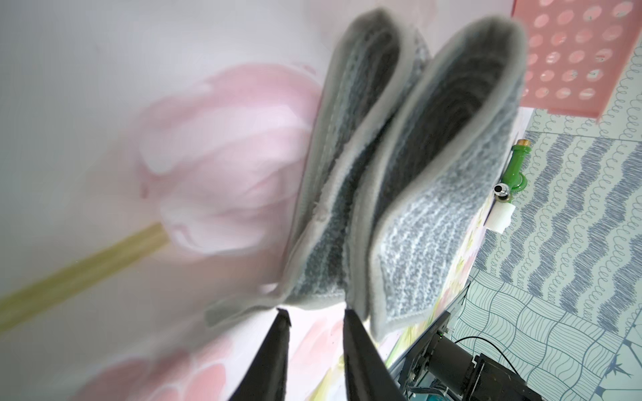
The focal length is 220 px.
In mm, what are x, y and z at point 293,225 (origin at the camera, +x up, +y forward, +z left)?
(-12, 99, 11)

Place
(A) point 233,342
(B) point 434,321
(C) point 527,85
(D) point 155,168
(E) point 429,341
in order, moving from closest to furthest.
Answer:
1. (D) point 155,168
2. (A) point 233,342
3. (C) point 527,85
4. (E) point 429,341
5. (B) point 434,321

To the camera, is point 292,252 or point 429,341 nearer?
point 292,252

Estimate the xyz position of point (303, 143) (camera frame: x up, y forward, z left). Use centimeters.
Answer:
(1.9, 8.9, 0.6)

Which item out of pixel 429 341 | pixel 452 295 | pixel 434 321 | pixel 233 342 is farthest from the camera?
pixel 452 295

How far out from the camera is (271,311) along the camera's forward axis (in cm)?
10.6

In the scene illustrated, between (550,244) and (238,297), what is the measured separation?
721mm

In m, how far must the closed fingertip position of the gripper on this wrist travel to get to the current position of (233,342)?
0.037

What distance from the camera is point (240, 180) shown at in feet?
0.249

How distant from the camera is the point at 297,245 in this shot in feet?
0.327

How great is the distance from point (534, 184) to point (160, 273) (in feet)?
2.454

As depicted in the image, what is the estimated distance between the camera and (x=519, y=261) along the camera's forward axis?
1.839ft

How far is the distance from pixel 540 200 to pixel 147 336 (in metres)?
0.750

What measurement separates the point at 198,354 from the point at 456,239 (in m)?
0.125

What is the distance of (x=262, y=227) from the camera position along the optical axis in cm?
8.9

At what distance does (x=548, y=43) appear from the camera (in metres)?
0.204

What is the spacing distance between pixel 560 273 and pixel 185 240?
75.2 cm

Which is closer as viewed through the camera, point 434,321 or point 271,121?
point 271,121

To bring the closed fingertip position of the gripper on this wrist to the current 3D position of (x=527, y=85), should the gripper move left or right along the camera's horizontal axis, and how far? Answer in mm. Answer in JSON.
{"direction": "right", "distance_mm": 214}

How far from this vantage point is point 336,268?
0.376 feet

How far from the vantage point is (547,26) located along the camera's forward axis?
0.653 feet

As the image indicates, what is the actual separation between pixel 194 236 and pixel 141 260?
14 mm

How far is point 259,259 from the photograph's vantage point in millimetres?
92

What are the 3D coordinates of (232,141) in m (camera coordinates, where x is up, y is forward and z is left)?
(0.016, 0.070, 0.026)

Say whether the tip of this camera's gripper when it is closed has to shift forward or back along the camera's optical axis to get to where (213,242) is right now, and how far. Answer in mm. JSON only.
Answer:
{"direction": "back", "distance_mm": 19}

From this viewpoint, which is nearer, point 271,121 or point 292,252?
point 271,121

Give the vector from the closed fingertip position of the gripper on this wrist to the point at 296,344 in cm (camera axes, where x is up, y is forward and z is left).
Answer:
(-2.9, 3.3, 1.2)
